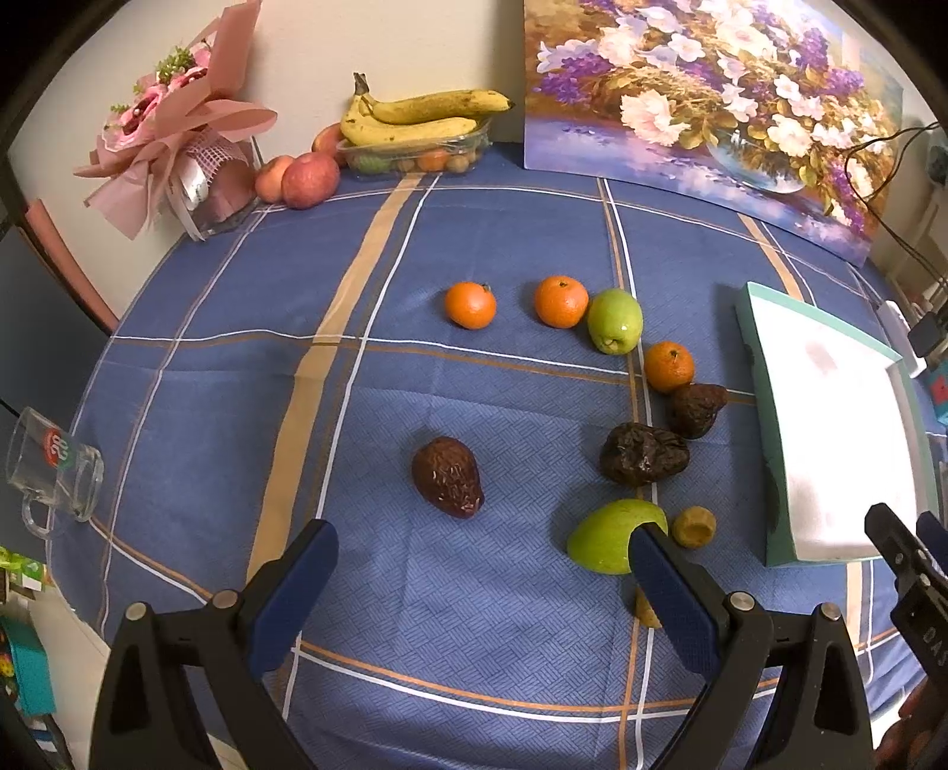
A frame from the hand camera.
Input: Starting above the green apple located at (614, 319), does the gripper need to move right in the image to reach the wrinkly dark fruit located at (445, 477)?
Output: no
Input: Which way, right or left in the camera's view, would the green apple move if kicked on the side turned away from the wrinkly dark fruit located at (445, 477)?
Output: left
